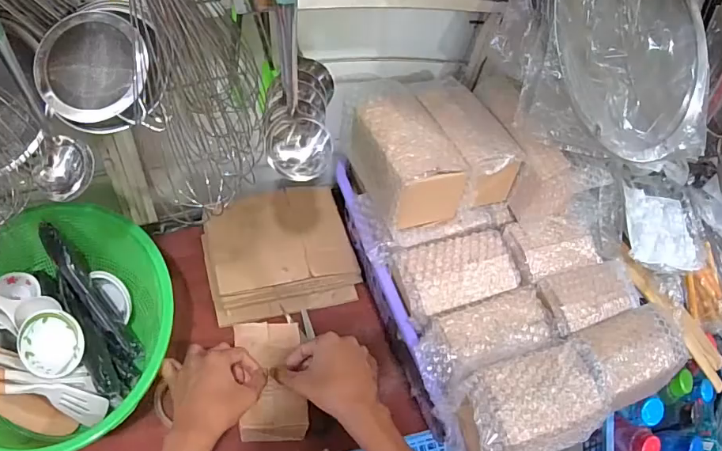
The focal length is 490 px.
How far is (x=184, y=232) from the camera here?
740mm

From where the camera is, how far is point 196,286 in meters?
0.692

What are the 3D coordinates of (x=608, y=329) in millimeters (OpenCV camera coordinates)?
(287, 99, 494)

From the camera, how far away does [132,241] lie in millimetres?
571

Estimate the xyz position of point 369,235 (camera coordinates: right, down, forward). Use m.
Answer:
(0.011, 0.012, 0.598)

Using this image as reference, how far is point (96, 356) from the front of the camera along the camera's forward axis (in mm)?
524

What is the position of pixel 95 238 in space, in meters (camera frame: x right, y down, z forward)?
(-0.358, 0.009, 0.594)

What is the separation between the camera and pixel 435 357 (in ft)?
1.610

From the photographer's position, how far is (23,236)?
1.784 ft

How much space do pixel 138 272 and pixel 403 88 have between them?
0.418 meters

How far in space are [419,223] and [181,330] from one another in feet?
1.243

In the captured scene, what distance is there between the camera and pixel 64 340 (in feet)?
1.691

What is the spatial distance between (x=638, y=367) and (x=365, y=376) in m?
0.315

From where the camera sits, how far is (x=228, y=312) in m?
0.658

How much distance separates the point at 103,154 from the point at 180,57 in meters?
0.193

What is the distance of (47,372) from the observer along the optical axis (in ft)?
1.603
